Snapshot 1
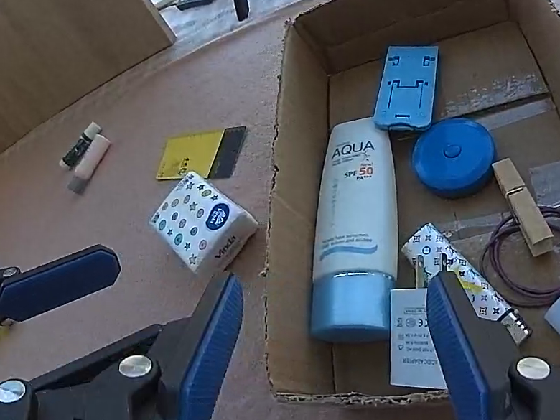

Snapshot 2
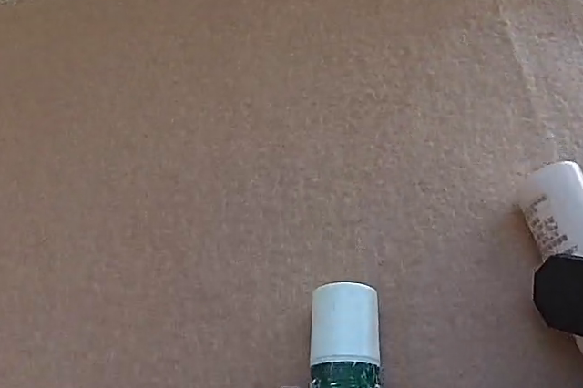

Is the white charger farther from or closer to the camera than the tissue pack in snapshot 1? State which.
closer
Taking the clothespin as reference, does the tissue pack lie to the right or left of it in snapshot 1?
left
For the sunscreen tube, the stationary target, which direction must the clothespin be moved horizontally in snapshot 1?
left
